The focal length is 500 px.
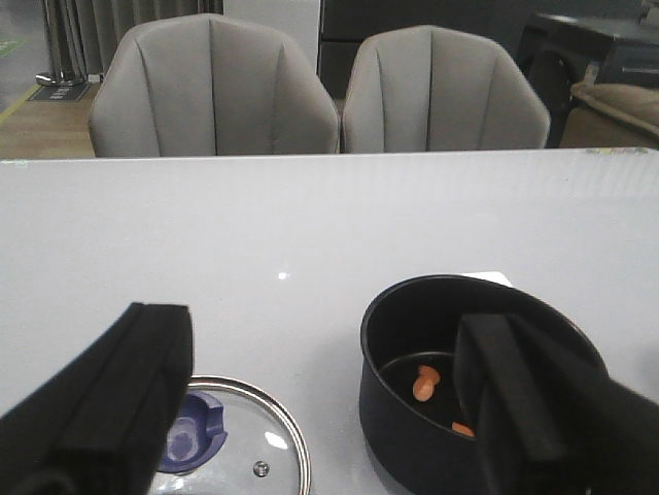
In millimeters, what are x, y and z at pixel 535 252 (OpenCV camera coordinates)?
(261, 35, 645)

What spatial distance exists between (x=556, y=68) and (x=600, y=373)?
2214 millimetres

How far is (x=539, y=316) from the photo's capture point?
1.342 ft

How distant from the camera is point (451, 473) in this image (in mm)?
316

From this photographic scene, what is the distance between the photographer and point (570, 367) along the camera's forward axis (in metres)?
0.083

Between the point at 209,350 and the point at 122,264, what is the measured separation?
17.6 cm

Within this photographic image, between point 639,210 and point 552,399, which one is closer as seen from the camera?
point 552,399

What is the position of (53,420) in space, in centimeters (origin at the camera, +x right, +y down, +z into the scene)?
(-3.9, 2.7, 7.2)

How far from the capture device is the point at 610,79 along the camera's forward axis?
1.827m

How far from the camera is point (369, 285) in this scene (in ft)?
1.836

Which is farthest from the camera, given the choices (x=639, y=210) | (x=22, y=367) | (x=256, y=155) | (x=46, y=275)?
(x=256, y=155)

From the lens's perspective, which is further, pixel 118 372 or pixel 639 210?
pixel 639 210

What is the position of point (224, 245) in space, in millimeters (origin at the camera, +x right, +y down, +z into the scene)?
(-127, 26, 609)

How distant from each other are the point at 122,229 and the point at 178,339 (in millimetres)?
576

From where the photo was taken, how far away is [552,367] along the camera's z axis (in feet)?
0.277

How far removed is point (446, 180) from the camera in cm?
81.6

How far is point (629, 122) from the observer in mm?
1639

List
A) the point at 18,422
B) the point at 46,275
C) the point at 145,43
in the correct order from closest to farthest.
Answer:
the point at 18,422 < the point at 46,275 < the point at 145,43

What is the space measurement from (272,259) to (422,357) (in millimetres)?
217

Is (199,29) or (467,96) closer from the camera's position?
(199,29)

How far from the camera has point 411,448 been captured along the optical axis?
326mm

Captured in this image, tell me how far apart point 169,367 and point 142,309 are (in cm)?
1.6

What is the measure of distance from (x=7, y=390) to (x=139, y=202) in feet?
1.053
